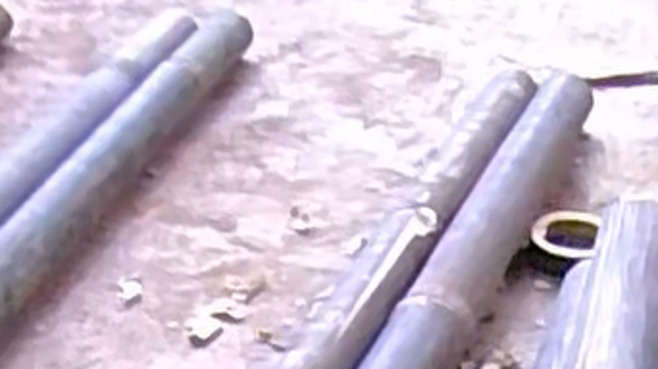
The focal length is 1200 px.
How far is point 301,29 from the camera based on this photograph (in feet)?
4.58

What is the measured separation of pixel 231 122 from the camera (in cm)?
118.9

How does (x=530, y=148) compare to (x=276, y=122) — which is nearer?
(x=530, y=148)

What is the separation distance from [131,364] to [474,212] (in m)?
0.29

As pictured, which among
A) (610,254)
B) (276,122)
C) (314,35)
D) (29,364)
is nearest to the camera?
(610,254)

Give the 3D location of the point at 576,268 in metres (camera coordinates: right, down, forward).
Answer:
(0.193, 0.066, 0.924)

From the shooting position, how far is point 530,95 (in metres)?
1.14

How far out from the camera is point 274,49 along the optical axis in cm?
133.3

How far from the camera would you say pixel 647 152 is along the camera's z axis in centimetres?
114.8

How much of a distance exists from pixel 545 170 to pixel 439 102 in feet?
0.68

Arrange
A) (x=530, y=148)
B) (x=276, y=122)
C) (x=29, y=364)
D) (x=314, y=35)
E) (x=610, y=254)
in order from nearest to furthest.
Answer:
1. (x=610, y=254)
2. (x=29, y=364)
3. (x=530, y=148)
4. (x=276, y=122)
5. (x=314, y=35)

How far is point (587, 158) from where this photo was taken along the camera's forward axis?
112.8cm

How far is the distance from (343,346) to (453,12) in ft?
2.36

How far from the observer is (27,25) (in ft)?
4.54

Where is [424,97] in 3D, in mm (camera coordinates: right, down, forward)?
(99, -91, 1237)

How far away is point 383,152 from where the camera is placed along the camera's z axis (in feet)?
3.80

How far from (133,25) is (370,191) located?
1.323 ft

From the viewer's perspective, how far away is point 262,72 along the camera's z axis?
1285 millimetres

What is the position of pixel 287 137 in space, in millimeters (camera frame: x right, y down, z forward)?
(-39, -46, 1166)

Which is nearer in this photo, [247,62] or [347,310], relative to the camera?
[347,310]

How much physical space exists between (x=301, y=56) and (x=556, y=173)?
367mm

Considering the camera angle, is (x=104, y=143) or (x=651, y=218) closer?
(x=651, y=218)

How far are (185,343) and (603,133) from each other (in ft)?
1.58
